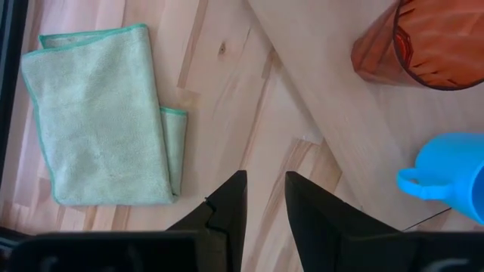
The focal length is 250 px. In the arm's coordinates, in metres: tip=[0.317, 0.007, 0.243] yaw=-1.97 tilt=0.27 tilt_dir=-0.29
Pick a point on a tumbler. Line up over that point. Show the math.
Tumbler: at (423, 41)
Going straight down, the gripper lands at: (257, 139)
Error right in the picture ≈ 0.168 m
Error up in the picture ≈ 0.106 m
Picture right, in the arm's axes = (cos(yaw), sin(yaw)) = (cos(-1.97), sin(-1.97)) = (-0.389, -0.921)
Picture up, in the arm's axes = (-sin(yaw), cos(yaw)) = (0.921, -0.389)
Move = error right · picture right + error up · picture up = 0.168 · (-0.389, -0.921) + 0.106 · (0.921, -0.389) = (0.032, -0.196) m
Goal = tip + move = (0.317, 0.007) + (0.032, -0.196) = (0.349, -0.189) m
Length of the move = √(0.032² + (-0.196)²) = 0.199 m
Lined up already (within 0.02 m)? 0.199 ≥ 0.02, so no
